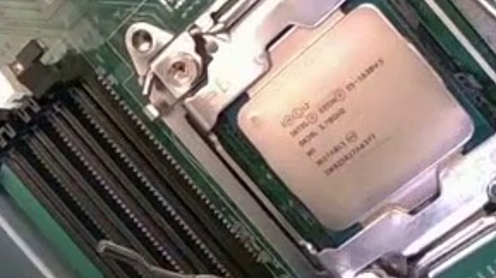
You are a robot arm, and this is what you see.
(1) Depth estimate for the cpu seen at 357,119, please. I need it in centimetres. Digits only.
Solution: 15.4
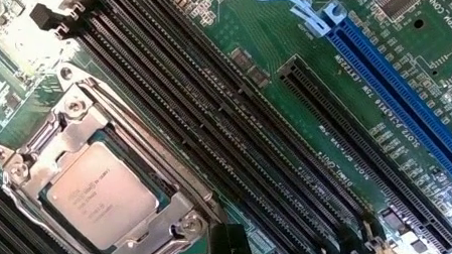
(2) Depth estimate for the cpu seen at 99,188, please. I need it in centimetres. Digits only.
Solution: 17.2
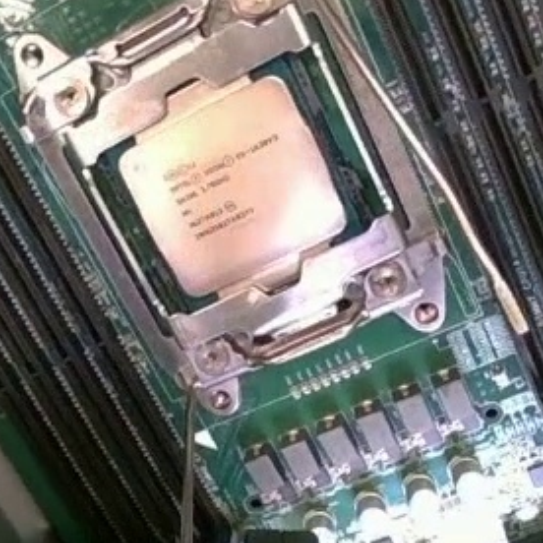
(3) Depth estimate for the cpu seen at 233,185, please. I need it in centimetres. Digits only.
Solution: 17.6
